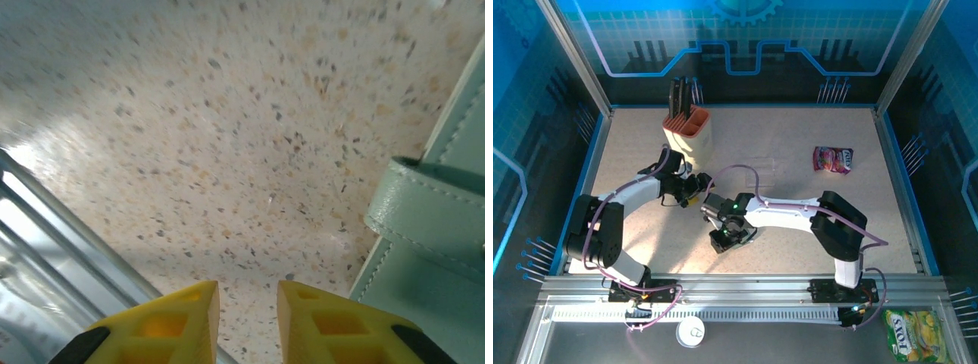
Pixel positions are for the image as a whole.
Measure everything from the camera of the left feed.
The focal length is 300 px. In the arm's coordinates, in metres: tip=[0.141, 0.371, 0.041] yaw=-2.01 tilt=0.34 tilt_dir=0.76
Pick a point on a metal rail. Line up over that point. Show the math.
Metal rail: pixel (46, 228)
Where the gripper would land: (273, 243)
Offset right in the image ≈ -0.131 m
Offset up in the image ≈ -0.014 m (measured parallel to the ground, though from here the point appears above the landing spot)
Image right, in the arm's axes = (cos(yaw), sin(yaw)) = (cos(-2.01), sin(-2.01)) = (-0.425, -0.905)
Image up, in the arm's axes = (-sin(yaw), cos(yaw)) = (0.905, -0.425)
Move = offset right * image right + offset up * image up = -0.131 * (-0.425, -0.905) + (-0.014) * (0.905, -0.425) = (0.043, 0.125) m
Goal = tip + move = (0.141, 0.371) + (0.043, 0.125) = (0.184, 0.496) m
Distance to move = sqrt(0.043^2 + 0.125^2) = 0.132 m
Lined up before moving (within 0.02 m)? 0.132 >= 0.02, so no
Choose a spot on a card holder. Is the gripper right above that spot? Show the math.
Card holder: pixel (432, 251)
Where the gripper would land: (273, 243)
Offset right in the image ≈ 0.049 m
Offset up in the image ≈ 0.020 m (measured parallel to the ground, though from here the point appears below the landing spot)
Image right, in the arm's axes = (cos(yaw), sin(yaw)) = (cos(-2.01), sin(-2.01)) = (-0.425, -0.905)
Image up, in the arm's axes = (-sin(yaw), cos(yaw)) = (0.905, -0.425)
Move = offset right * image right + offset up * image up = 0.049 * (-0.425, -0.905) + 0.020 * (0.905, -0.425) = (-0.003, -0.053) m
Goal = tip + move = (0.141, 0.371) + (-0.003, -0.053) = (0.138, 0.318) m
Distance to move = sqrt((-0.003)^2 + (-0.053)^2) = 0.053 m
Lined up (within 0.02 m)? 0.053 >= 0.02, so no
